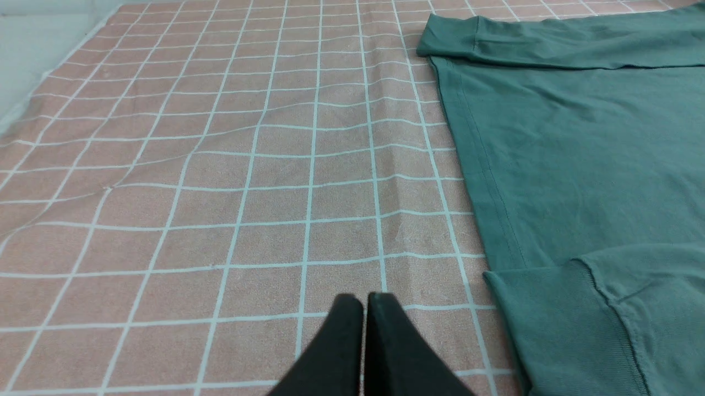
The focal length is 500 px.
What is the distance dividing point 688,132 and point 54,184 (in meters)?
0.49

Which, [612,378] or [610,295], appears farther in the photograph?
[610,295]

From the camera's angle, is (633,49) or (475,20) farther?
(475,20)

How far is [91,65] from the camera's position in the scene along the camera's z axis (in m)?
0.55

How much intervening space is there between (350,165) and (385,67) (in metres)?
0.17

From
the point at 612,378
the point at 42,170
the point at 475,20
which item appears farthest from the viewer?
the point at 475,20

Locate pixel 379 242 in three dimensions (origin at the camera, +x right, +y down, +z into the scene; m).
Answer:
(0.016, 0.024, 0.318)

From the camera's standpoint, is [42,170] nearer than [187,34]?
Yes

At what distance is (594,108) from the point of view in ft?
1.40

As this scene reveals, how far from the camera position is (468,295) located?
282 millimetres

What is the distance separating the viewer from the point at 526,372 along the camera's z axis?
24.2cm

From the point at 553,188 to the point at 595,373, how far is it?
14.4 centimetres

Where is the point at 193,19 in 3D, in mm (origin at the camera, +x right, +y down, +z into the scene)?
(-208, -239, 643)

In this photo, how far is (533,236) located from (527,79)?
21.5 cm

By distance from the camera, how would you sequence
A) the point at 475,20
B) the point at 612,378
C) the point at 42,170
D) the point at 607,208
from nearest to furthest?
the point at 612,378 → the point at 607,208 → the point at 42,170 → the point at 475,20

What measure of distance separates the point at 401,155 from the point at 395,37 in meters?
0.24

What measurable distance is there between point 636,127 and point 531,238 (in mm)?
169

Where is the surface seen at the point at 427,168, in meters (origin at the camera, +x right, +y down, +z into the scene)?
(0.055, -0.027, 0.374)

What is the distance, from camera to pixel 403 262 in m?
0.30

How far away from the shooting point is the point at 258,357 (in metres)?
0.26

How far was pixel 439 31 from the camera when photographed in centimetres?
55.9

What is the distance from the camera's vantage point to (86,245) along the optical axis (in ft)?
1.07

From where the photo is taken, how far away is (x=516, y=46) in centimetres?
52.3
